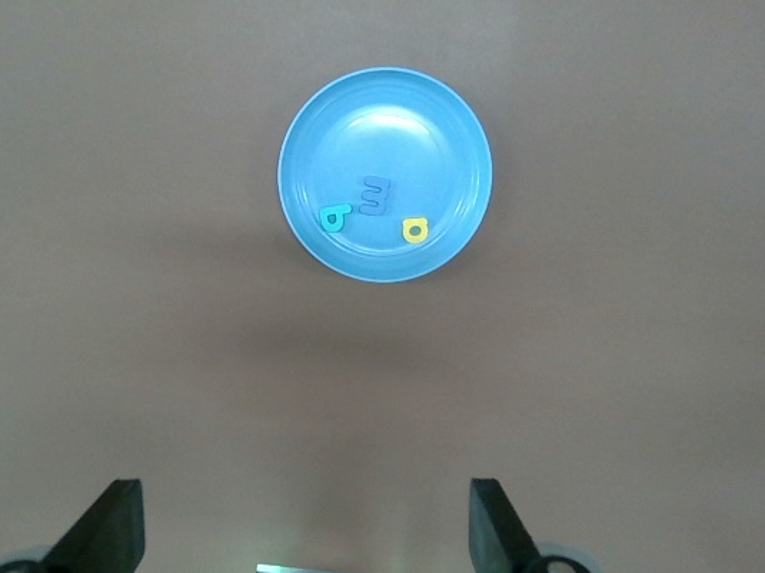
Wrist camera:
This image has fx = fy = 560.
1. Specify the displacement of the fingertips to the blue plate near (382, 112), resolved along the gripper's left-right, up-down and forward-back axes. (in cm)
right by 4.6 / up by 18.8 / forward by 36.7
